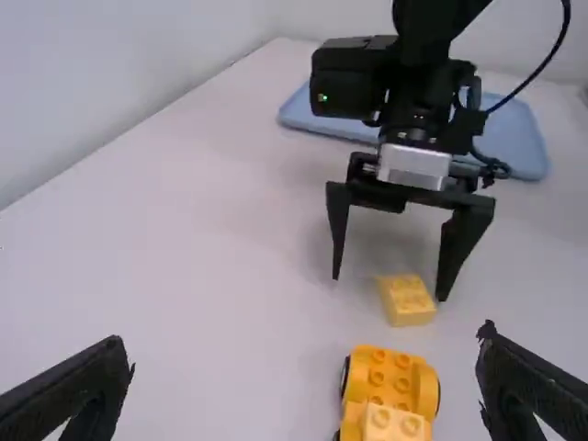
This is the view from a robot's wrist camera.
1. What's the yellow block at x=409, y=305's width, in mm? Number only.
36
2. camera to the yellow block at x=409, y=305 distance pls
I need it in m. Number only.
0.281
